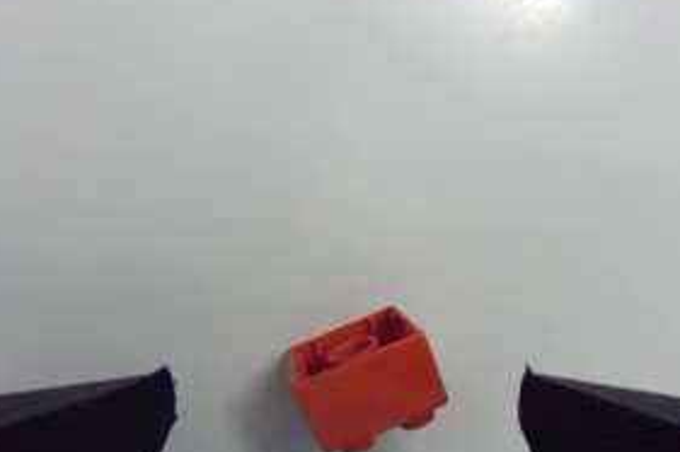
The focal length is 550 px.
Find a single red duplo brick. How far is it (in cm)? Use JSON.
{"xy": [369, 383], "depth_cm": 11.9}
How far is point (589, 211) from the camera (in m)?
0.155
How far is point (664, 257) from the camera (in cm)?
16.1
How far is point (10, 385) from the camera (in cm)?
13.8
